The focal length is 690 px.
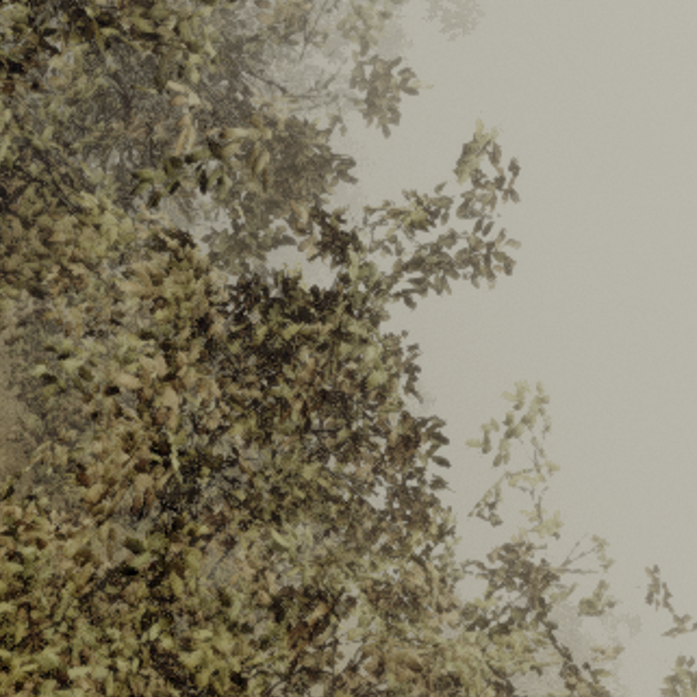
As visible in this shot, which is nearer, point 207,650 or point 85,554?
point 85,554

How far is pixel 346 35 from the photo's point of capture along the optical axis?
743 centimetres

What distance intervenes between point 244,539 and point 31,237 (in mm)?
3404

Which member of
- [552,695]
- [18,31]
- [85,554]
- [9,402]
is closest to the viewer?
[85,554]

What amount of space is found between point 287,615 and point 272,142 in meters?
4.06

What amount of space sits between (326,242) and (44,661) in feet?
8.58

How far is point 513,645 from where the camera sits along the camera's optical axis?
4664 millimetres

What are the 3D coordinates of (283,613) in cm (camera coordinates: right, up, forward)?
(-31, -123, 306)

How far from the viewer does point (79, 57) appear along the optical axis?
5.60 metres

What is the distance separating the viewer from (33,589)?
3797 mm

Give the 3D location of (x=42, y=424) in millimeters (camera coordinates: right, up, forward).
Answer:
(-4143, -1055, 9038)

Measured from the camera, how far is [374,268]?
11.8 ft

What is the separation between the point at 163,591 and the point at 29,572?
97 cm

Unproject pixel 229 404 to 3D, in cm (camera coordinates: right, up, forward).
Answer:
(-64, -32, 362)

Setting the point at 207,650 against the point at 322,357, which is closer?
the point at 207,650

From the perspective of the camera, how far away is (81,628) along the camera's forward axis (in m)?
3.62

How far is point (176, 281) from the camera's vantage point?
342 cm

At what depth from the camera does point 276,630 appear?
10.1ft

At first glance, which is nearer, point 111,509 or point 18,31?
point 111,509

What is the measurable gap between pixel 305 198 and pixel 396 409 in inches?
119

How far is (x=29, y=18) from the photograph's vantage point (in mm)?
3571

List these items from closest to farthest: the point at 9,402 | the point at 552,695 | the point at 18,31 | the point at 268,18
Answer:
the point at 18,31 → the point at 552,695 → the point at 268,18 → the point at 9,402

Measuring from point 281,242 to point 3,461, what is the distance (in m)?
5.96
